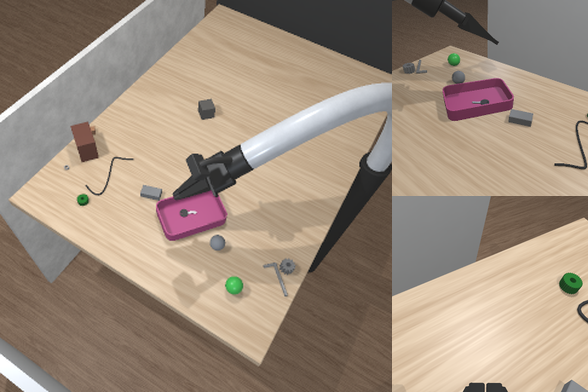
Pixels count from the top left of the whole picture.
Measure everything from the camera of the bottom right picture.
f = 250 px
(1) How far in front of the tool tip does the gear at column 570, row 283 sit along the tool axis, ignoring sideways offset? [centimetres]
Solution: 25.7 centimetres more.
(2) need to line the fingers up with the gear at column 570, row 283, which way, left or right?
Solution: My answer: right.
